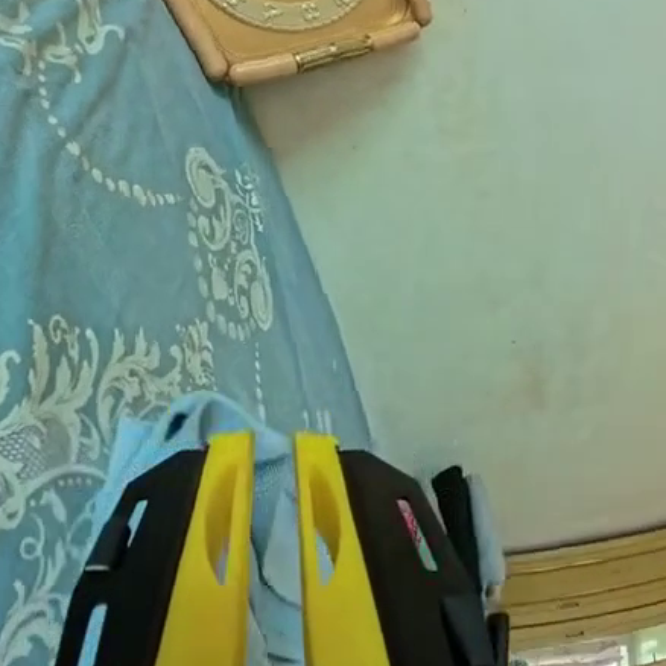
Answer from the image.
The spot at (449, 463) has a depth from the camera of 1455 millimetres.
The segment joining the spot at (449, 463) and the spot at (374, 183) has a length of 1010 millimetres.
Measured from the camera, the spot at (508, 201) is 892 millimetres away.
Seen from the camera, the spot at (374, 183) lies at a depth of 873 millimetres.
The distance separating the spot at (531, 330) and the spot at (327, 201) is roughly 624 millimetres.
The spot at (475, 350) lies at a distance from the spot at (345, 236) of about 477 millimetres.
Weighing the spot at (327, 201) against the spot at (475, 350) for camera distance, the nearer is the spot at (327, 201).
